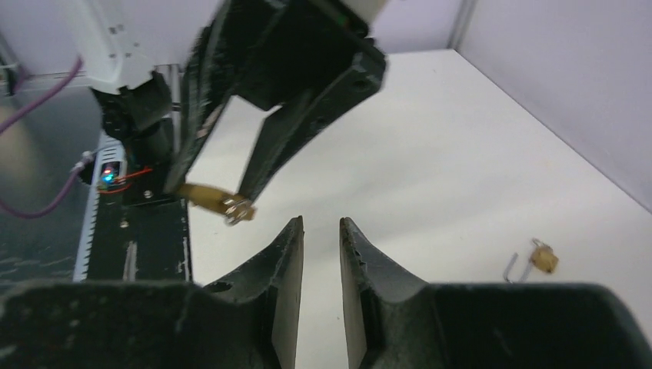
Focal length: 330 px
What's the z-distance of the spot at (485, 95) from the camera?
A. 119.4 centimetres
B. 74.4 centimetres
B. 74.4 centimetres
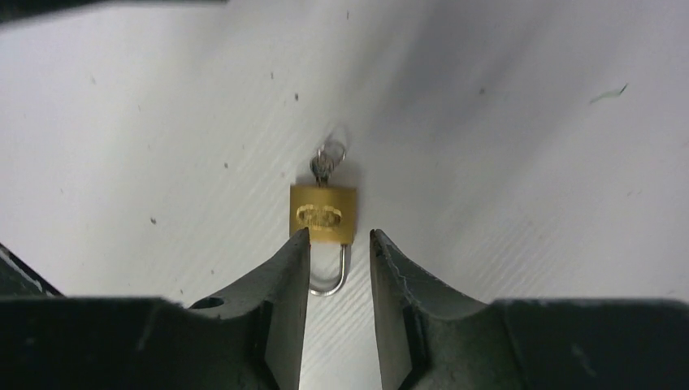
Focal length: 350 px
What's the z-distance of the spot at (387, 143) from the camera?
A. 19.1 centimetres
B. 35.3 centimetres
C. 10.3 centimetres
A. 19.1 centimetres
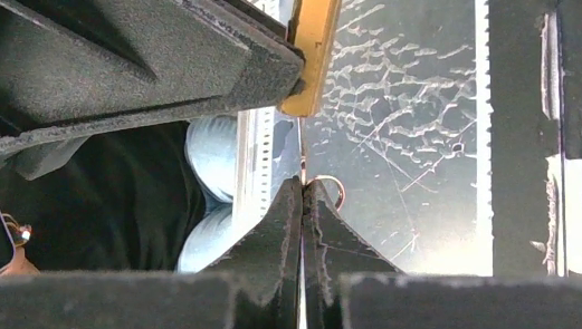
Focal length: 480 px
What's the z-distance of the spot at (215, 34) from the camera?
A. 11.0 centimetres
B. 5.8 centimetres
A. 11.0 centimetres
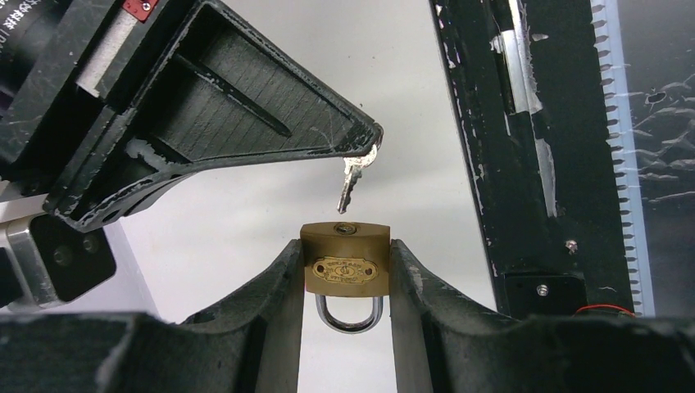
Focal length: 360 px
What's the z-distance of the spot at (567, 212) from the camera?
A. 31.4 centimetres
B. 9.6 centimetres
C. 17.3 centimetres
A. 31.4 centimetres
